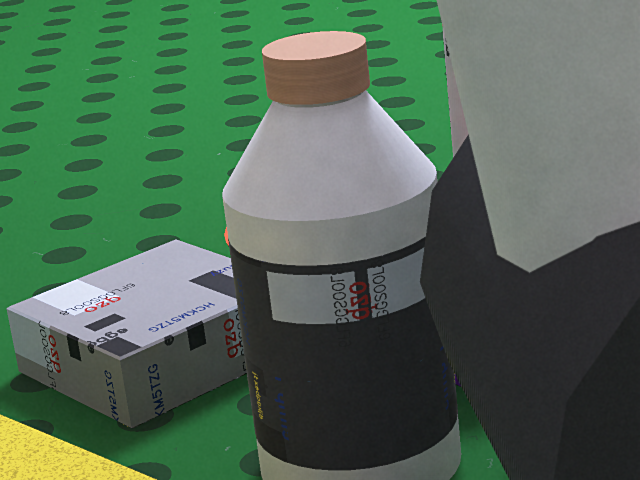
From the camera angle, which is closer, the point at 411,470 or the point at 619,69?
the point at 619,69

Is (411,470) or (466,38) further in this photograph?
(411,470)

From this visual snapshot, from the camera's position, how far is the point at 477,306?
0.319 metres

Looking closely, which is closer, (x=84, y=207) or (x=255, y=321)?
(x=255, y=321)

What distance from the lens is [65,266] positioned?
2.295 ft

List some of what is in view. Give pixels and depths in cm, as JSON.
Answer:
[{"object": "box", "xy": [135, 333], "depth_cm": 55.9}]

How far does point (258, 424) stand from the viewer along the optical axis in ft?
1.629

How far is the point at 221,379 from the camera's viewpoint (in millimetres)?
573

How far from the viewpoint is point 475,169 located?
0.344 meters

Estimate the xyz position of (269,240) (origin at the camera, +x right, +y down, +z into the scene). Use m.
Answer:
(-0.014, 0.000, 0.459)

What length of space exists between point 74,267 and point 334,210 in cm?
27.0

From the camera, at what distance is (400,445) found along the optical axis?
0.480m

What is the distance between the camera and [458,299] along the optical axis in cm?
33.4

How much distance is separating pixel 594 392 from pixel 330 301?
0.660 feet

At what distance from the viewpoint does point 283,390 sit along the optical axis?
47.7 centimetres

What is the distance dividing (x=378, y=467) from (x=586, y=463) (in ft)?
0.710

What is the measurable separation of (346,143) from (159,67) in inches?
21.69

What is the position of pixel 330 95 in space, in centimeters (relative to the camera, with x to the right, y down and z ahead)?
(0.3, -4.1, 45.5)
